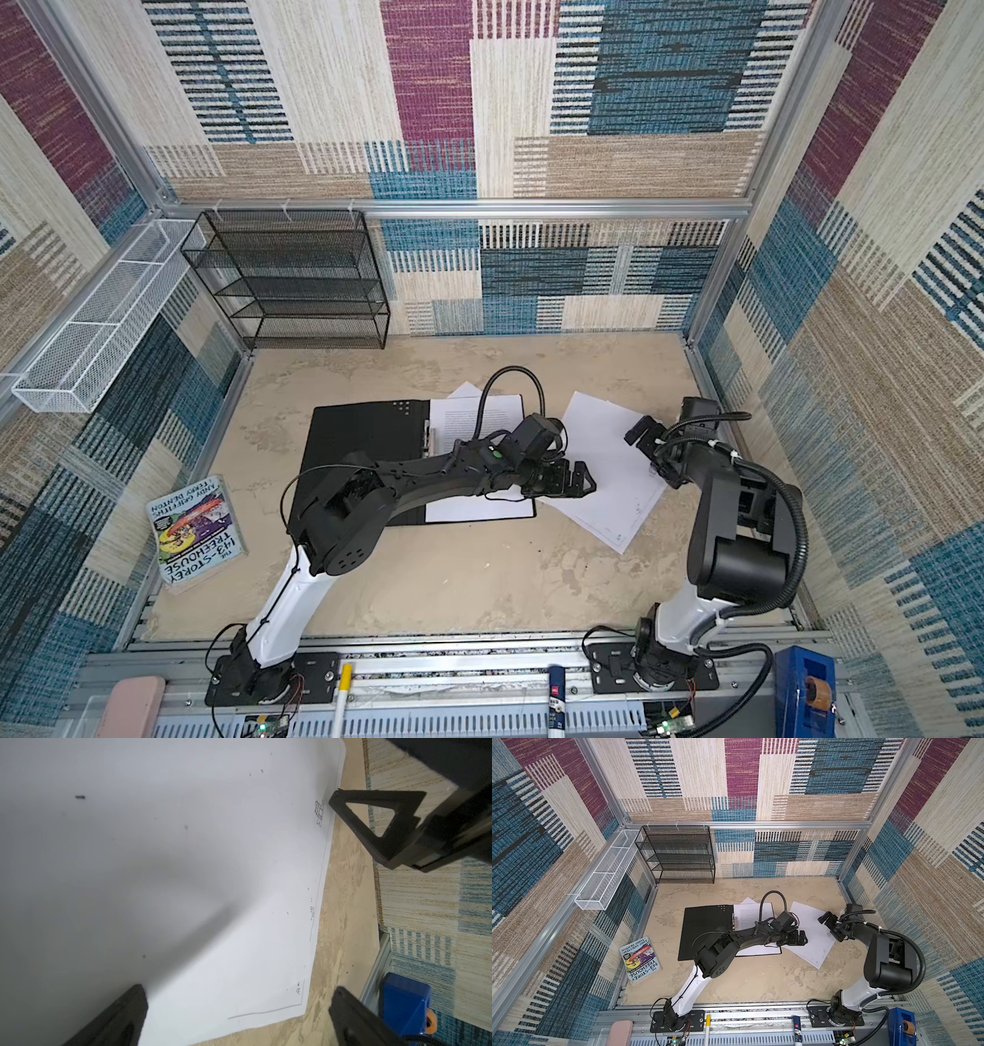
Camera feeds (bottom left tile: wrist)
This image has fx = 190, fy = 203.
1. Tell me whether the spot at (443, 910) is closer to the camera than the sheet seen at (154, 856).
no
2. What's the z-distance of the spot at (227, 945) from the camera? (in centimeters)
12.9 cm or so.
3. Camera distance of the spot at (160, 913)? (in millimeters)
About 99 mm.
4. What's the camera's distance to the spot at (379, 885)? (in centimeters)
The depth is 38.9 cm.
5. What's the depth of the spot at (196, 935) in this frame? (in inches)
Looks like 4.4 in.
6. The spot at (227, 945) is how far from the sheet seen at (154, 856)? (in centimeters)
They're about 7.0 cm apart.
